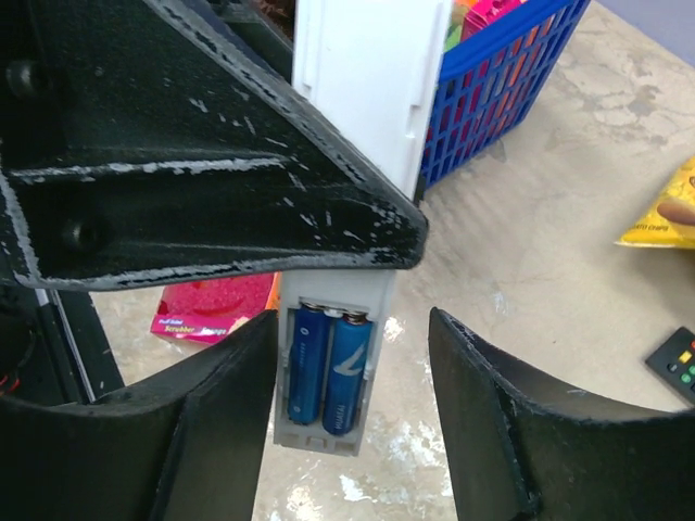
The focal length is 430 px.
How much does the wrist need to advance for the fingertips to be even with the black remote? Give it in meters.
0.084 m

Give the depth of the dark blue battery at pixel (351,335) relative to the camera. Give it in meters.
0.115 m

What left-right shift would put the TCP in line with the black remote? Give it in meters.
0.265 m to the right

